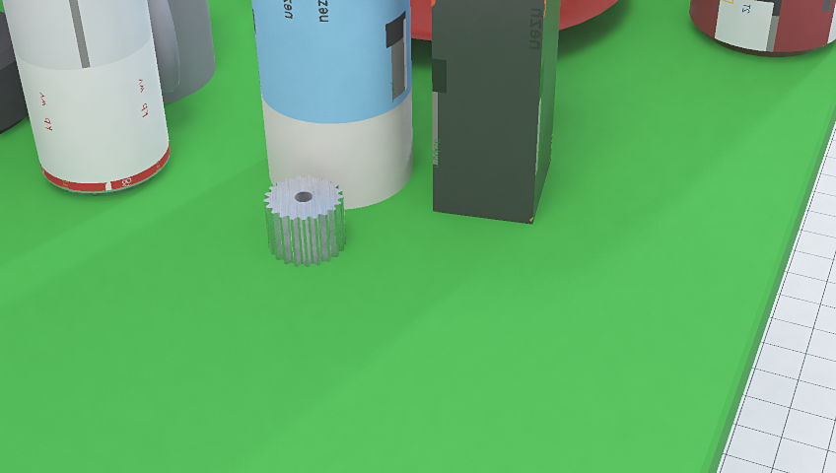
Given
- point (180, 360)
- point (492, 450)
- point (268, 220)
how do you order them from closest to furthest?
point (492, 450)
point (180, 360)
point (268, 220)

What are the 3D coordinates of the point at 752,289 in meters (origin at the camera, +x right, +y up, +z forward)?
(0.122, -0.019, 0.451)

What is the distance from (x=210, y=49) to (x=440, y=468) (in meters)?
0.271

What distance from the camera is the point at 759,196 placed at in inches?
19.60

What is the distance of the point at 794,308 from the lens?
5.082 ft

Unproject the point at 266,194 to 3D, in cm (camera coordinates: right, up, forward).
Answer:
(-5.7, 1.6, 46.5)

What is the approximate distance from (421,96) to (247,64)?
8.9 cm

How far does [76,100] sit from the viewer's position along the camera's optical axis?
18.62 inches

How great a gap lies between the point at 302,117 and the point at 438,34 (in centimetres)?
6.4

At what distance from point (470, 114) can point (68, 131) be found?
15.7 centimetres

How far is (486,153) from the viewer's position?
0.469m

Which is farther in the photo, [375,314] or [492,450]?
[375,314]

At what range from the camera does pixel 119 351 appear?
1.404ft

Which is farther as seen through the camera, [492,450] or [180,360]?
[180,360]

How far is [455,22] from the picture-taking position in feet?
1.444

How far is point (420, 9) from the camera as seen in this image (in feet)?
2.061

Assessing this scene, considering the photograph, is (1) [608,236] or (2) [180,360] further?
(1) [608,236]

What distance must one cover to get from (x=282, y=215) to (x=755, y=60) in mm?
261

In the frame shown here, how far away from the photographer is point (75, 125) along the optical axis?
48.0 centimetres

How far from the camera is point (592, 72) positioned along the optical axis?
0.582 meters

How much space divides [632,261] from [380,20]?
13.0cm

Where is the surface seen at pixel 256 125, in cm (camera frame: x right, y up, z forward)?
(-7.1, 4.9, 54.7)

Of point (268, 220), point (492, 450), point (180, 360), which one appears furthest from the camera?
point (268, 220)
